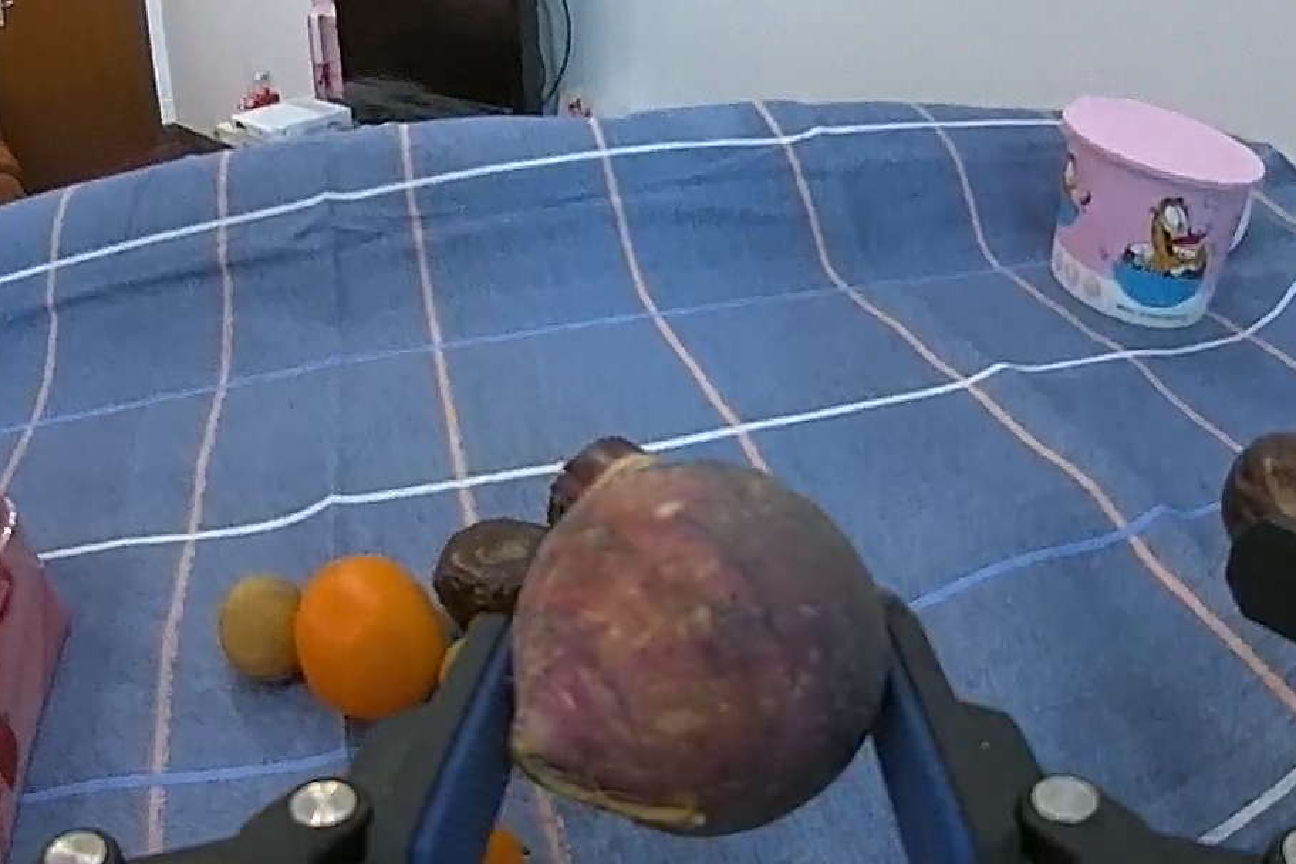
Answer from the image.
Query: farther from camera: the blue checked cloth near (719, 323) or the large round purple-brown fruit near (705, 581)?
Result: the blue checked cloth
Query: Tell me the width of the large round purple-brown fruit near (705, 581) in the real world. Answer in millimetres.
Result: 46 millimetres
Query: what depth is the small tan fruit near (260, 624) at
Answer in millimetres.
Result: 181 millimetres
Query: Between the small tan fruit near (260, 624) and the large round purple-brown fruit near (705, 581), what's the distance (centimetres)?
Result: 13.8 centimetres
